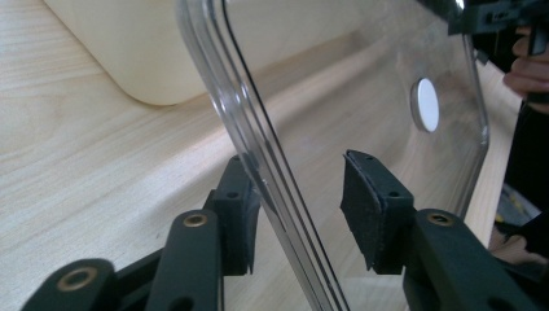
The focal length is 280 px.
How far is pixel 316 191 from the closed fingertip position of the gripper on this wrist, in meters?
0.07

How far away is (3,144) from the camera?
128 mm

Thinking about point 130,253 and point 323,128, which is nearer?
point 130,253

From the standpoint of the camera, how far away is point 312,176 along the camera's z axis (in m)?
0.19

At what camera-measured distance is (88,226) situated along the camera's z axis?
0.410 feet

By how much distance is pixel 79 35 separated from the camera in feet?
0.53

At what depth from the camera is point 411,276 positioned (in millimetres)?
70

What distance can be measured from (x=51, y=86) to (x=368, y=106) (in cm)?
23.0

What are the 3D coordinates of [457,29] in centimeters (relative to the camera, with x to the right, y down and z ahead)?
(17.4, -12.0, 26.5)

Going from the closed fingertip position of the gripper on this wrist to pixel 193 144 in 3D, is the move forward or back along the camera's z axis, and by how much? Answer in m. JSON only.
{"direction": "forward", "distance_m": 0.053}

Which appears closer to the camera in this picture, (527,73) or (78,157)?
(78,157)

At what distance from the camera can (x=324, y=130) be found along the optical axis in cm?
21.7

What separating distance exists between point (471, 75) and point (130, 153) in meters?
0.37

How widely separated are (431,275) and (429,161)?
0.22 m

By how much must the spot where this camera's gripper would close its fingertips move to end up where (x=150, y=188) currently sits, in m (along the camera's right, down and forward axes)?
(-0.073, 0.009, 0.030)

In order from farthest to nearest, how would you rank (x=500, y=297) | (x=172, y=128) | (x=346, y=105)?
(x=346, y=105) → (x=172, y=128) → (x=500, y=297)

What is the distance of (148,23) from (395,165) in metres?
0.20

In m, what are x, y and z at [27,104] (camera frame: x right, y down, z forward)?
(-0.125, -0.026, 0.142)

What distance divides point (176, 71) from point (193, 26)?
83 millimetres

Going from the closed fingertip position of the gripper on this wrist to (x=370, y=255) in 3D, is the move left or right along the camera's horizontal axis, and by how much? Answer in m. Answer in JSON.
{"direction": "right", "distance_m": 0.018}

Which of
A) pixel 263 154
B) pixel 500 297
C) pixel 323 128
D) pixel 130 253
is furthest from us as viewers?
pixel 323 128

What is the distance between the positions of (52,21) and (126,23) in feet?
0.31

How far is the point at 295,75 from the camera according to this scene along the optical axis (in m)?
0.23

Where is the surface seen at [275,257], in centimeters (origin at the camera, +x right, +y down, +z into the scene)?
(0.0, 5.4, 15.0)

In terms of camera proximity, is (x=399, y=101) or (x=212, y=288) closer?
(x=212, y=288)

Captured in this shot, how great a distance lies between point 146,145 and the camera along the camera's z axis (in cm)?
15.5

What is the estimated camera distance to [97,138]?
14.7cm
